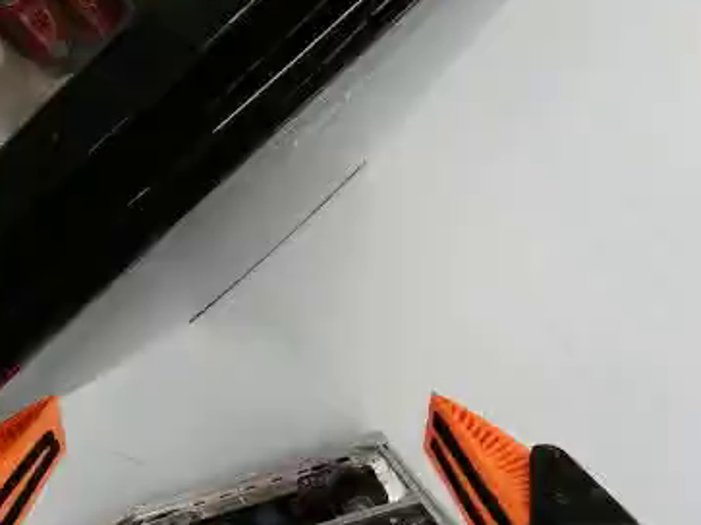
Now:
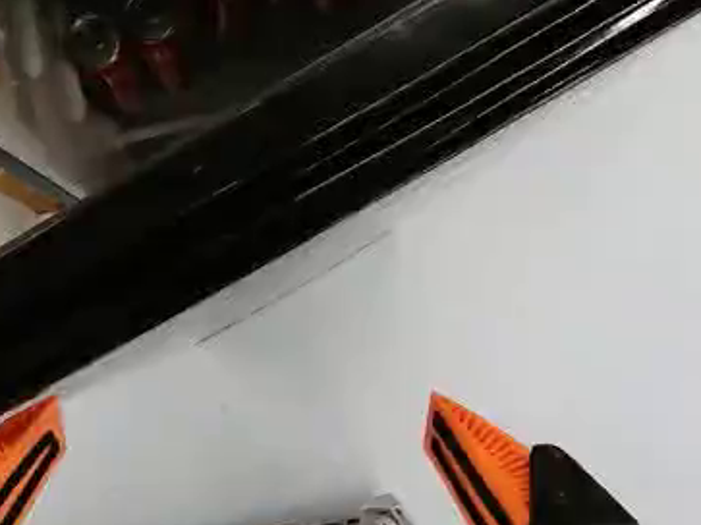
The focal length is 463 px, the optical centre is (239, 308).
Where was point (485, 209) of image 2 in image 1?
[456, 136]
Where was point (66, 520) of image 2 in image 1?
[65, 486]
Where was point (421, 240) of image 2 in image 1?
[392, 174]
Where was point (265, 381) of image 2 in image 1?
[246, 332]
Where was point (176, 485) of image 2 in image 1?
[169, 442]
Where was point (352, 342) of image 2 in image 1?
[330, 286]
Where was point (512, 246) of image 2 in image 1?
[485, 171]
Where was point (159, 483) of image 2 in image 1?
[152, 442]
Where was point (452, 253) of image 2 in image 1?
[425, 185]
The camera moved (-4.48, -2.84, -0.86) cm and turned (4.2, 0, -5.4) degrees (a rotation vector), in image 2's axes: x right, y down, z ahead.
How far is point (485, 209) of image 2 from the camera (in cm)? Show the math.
In image 1: (456, 136)
Lens distortion: small
With the camera's turn undone = (456, 136) rotated by (-4.2, 0, 5.4) degrees = (464, 194)
Disparity in x = 464 - 485 = -21 px
Pixels from centre = 464 - 239 = 225 px
Depth = (focal length · move right - pixels from centre · move ahead) / disparity = (463 · (-4.48) - 225 · (-0.86)) / (-21) = (-2074.24 - (-193.5)) / (-21) = -1880.74 / (-21) = 89.6 cm
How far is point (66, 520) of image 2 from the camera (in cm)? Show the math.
In image 1: (65, 486)
Lens distortion: small
With the camera's turn undone = (65, 486) rotated by (-4.2, 0, 5.4) degrees = (42, 508)
Disparity in x = 42 - 66 = -24 px
Pixels from centre = 42 - 239 = -197 px
Depth = (focal length · move right - pixels from centre · move ahead) / disparity = (463 · (-4.48) - (-197) · (-0.86)) / (-24) = (-2074.24 - 169.42) / (-24) = -2243.66 / (-24) = 93.5 cm
